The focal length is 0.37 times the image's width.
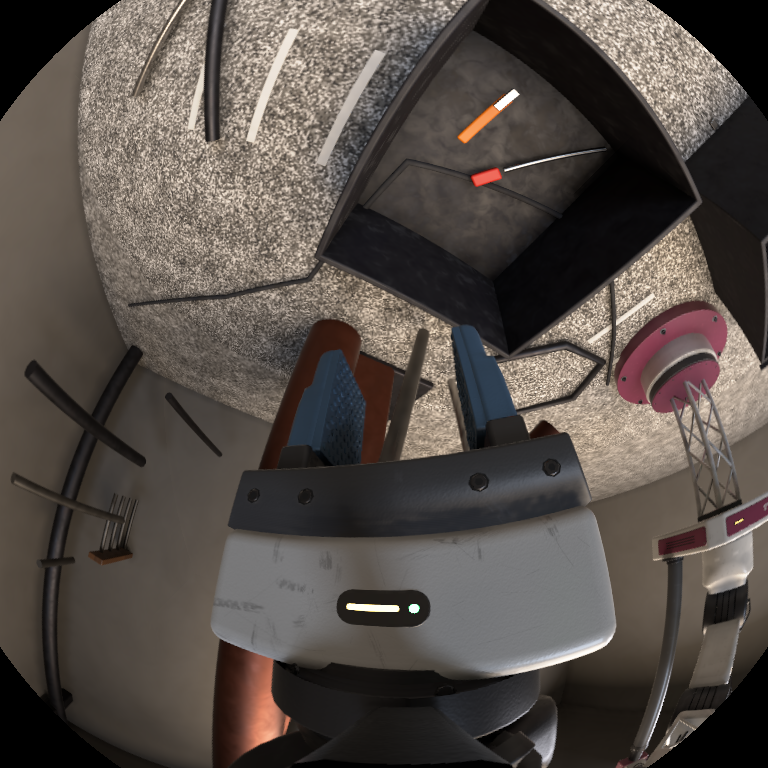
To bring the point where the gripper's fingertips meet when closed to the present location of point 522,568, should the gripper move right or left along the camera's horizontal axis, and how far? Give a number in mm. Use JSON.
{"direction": "right", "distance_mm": 18}

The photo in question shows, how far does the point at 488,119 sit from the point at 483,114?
1.3cm

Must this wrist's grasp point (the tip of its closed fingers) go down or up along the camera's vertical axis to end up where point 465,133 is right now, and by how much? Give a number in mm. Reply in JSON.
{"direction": "up", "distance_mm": 455}

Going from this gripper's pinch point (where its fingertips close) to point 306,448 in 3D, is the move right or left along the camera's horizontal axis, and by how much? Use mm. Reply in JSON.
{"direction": "left", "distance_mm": 34}

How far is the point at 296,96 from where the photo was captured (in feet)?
1.058

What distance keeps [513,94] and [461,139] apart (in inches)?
5.70

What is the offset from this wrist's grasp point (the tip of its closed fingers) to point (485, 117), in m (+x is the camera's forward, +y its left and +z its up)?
(0.188, -0.174, 0.475)

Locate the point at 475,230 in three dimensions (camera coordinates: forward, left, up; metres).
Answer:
(0.536, -0.203, 0.341)

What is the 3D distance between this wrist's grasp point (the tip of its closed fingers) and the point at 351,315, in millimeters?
729

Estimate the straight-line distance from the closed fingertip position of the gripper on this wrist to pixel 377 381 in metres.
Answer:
0.788

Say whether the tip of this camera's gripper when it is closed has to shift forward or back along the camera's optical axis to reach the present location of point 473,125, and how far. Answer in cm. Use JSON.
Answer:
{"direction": "forward", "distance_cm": 20.8}

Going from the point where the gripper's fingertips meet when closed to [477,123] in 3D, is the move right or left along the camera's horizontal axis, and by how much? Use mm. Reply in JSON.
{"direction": "right", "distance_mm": 161}

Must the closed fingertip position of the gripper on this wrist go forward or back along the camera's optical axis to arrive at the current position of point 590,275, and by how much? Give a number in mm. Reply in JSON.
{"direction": "forward", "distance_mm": 220}

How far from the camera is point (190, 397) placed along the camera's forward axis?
4.661ft

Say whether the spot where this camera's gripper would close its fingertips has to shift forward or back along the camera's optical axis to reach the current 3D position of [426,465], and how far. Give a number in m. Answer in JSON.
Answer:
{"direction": "back", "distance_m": 0.066}

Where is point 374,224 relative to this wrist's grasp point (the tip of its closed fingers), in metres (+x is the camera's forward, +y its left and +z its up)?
(0.370, 0.028, 0.313)

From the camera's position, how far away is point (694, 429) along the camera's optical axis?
1.022 m

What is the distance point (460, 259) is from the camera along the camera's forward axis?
60.6 centimetres

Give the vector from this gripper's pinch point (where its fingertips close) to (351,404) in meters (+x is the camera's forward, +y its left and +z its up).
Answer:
(-0.007, 0.024, -0.016)
